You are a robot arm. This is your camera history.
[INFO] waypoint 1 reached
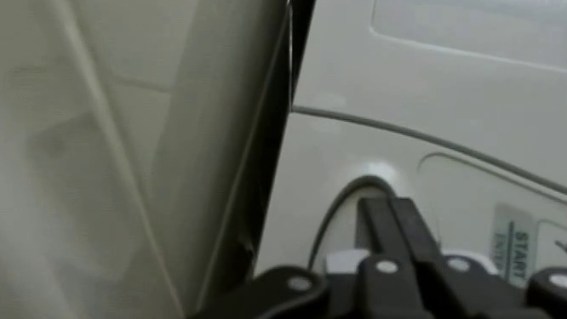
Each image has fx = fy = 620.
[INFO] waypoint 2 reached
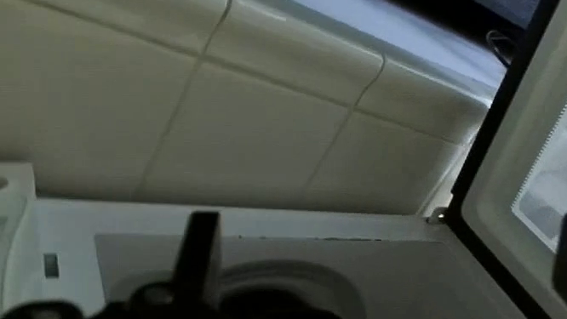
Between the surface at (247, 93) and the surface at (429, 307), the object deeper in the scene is the surface at (429, 307).
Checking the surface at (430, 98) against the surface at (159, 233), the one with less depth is the surface at (159, 233).
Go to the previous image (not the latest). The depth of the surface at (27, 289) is 8.3cm.
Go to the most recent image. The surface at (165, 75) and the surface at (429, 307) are 37.0cm apart.
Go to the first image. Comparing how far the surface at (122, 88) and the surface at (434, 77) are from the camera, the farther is the surface at (434, 77).
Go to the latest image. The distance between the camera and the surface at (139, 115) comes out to 48.9cm.
